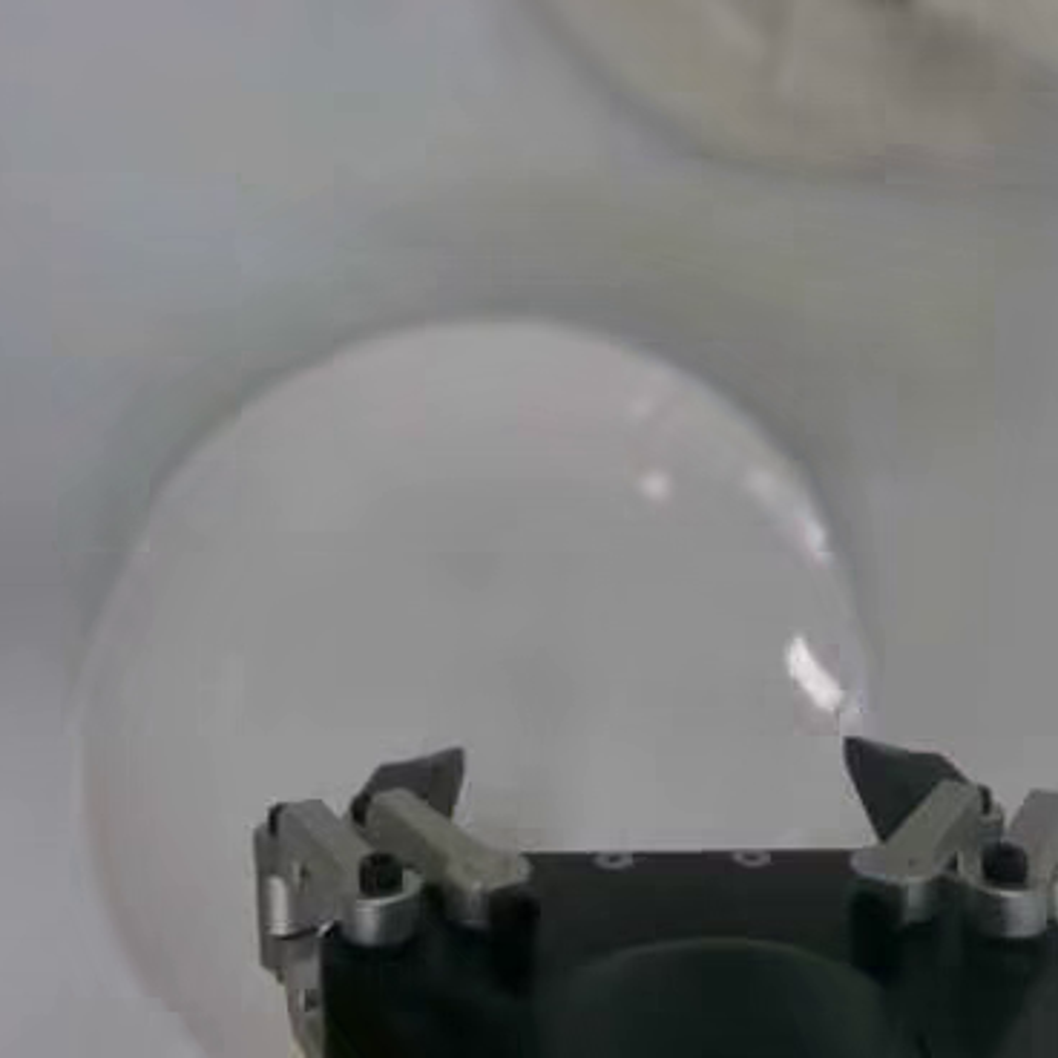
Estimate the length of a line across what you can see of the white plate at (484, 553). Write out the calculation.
Real size ≈ 29.9 cm
Opposite edges: (87, 784), (821, 514)
Apparent size = sqrt((821 - 87)^2 + (784 - 514)^2) = 782 px
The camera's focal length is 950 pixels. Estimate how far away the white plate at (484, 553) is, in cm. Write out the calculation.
Depth = focal length * real size / apparent size = 950 * 29.9 / 782 = 36.3 cm
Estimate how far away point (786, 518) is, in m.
0.406
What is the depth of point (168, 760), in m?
0.336
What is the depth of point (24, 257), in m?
0.329
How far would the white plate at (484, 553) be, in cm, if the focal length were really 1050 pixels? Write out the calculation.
Depth = focal length * real size / apparent size = 1050 * 29.9 / 782 = 40.1 cm
